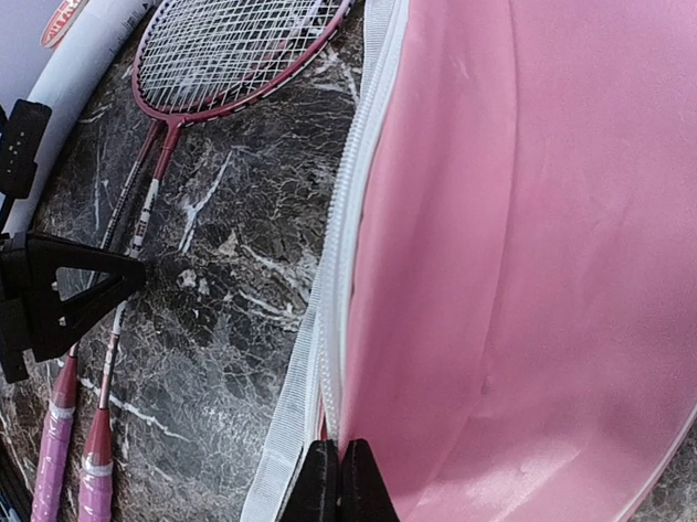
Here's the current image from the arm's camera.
what is distance of the tube located at column 82, row 65 to the camera
Options: 285 millimetres | 402 millimetres
Answer: 285 millimetres
closer one? pixel column 104, row 281 / pixel column 637, row 84
Options: pixel column 104, row 281 | pixel column 637, row 84
Answer: pixel column 637, row 84
Compute the depth of pixel column 323, row 498 in camera coordinates.
Options: 66 millimetres | 117 millimetres
Answer: 66 millimetres
If I'm looking through this camera, how far away is pixel column 591, row 450?
Options: 265 millimetres | 125 millimetres
Answer: 125 millimetres
What is the depth value of pixel column 429, row 22?
Options: 18 millimetres | 37 millimetres | 159 millimetres | 77 millimetres
Answer: 159 millimetres
Estimate the camera's range to pixel column 66, row 429.
Options: 226 millimetres | 118 millimetres
Answer: 226 millimetres
